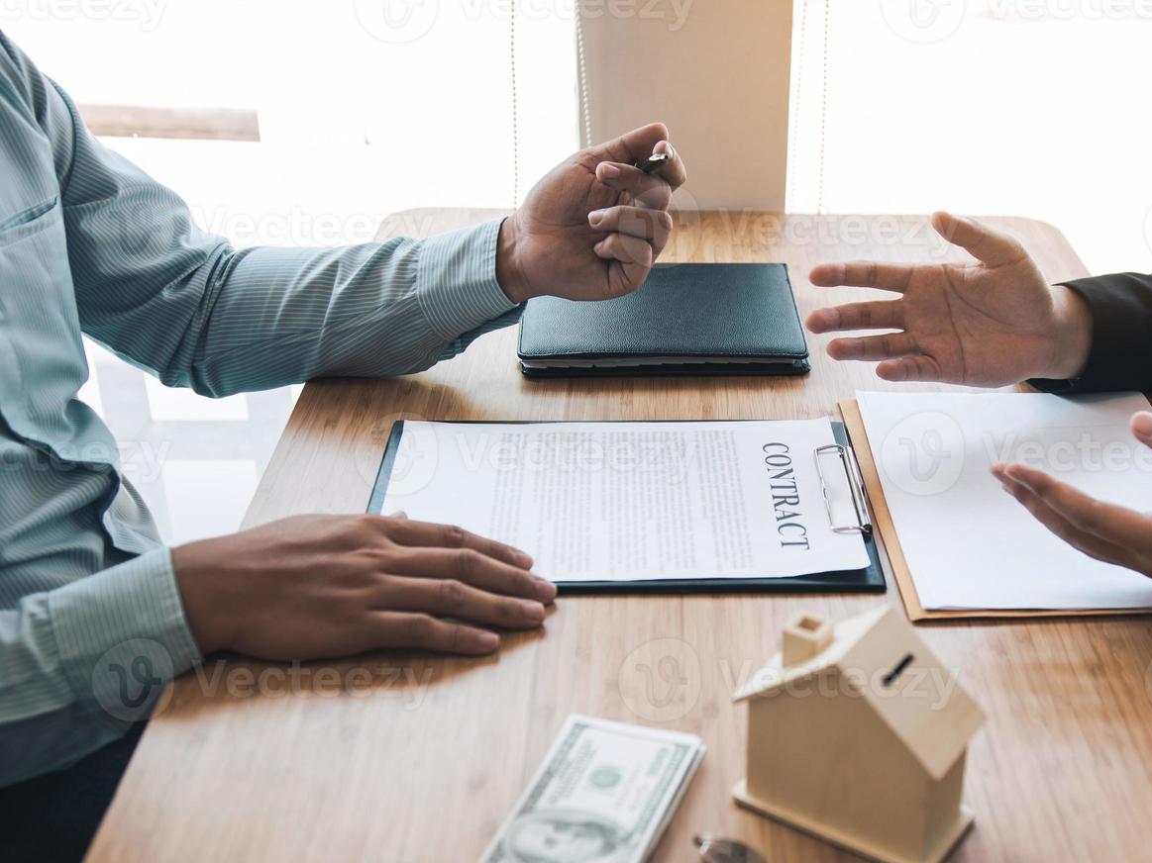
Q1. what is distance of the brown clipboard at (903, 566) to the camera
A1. About 98.3 centimeters.

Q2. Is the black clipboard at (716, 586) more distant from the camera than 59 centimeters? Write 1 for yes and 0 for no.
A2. 1

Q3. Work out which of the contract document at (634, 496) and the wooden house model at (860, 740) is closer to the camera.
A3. The wooden house model is the nearer one.

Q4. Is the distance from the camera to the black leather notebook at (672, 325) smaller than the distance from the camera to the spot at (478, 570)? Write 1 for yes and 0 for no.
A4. 0

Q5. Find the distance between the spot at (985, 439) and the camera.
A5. 111.5 centimeters.

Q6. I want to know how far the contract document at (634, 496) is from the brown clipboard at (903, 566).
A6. Approximately 17.8 centimeters.

